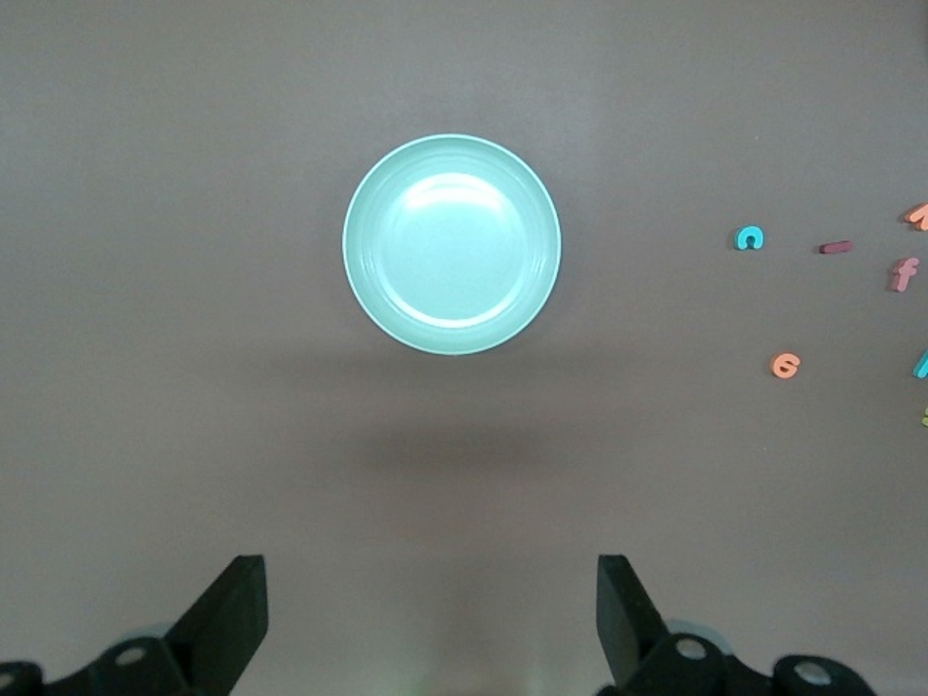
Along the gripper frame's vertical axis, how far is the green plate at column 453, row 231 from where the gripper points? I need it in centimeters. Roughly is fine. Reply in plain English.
You'd move 14 cm up.
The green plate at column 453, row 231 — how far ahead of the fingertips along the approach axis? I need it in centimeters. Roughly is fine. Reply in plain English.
38 cm in the pointing direction.
